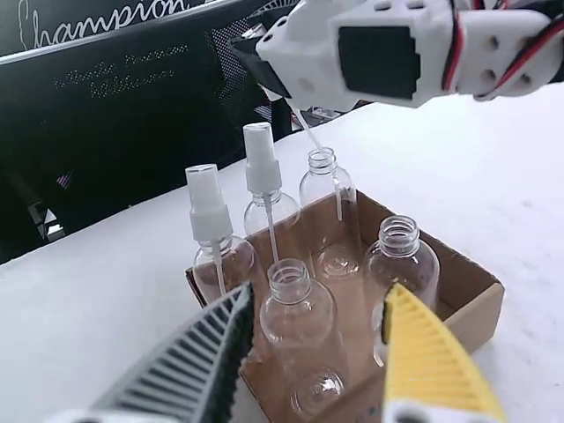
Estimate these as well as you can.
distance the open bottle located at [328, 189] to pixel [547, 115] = 15 inches
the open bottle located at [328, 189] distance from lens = 11 inches
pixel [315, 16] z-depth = 6 inches
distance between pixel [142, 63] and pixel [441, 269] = 18 inches
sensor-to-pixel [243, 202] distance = 18 inches
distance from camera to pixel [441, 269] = 11 inches
